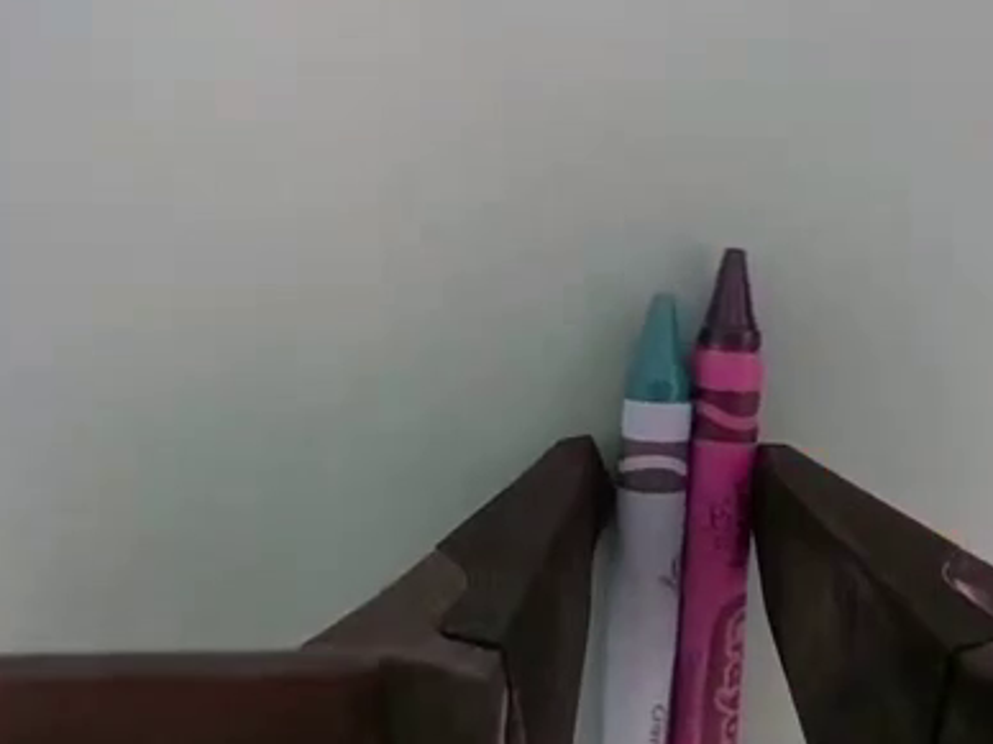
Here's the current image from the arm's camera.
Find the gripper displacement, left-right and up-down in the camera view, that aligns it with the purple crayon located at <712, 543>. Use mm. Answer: right: 5 mm, down: 2 mm
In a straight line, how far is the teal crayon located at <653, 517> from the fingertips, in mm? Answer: 10 mm
